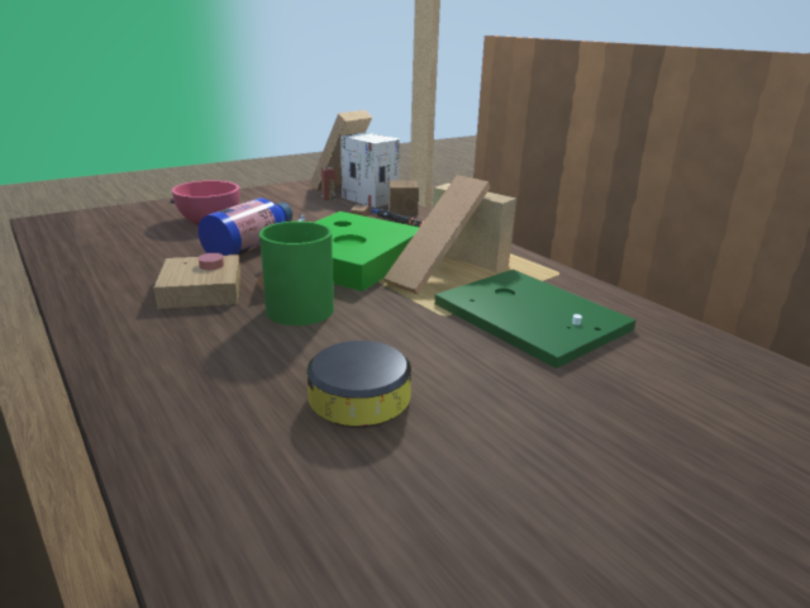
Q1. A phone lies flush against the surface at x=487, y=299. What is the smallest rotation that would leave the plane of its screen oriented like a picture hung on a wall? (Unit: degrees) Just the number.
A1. 89

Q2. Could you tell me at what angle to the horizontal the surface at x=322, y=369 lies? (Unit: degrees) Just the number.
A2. 0

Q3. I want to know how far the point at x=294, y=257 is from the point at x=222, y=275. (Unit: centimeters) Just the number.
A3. 13

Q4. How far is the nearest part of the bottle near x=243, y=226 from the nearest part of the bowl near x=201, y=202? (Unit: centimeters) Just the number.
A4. 5

